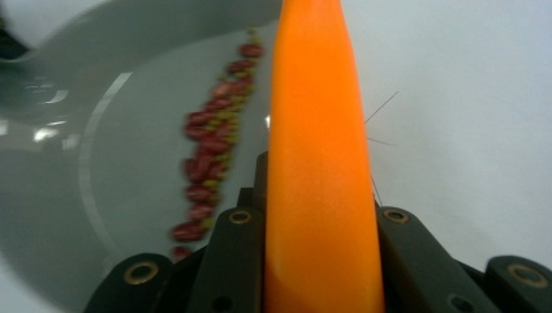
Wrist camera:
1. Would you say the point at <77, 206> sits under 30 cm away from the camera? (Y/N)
Y
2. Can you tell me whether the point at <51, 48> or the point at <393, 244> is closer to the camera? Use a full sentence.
Comparing how far the point at <51, 48> and the point at <393, 244> are from the camera, the nearer is the point at <393, 244>.
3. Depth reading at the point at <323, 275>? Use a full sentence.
Judging by eye, the point at <323, 275> is 6.2 cm from the camera.
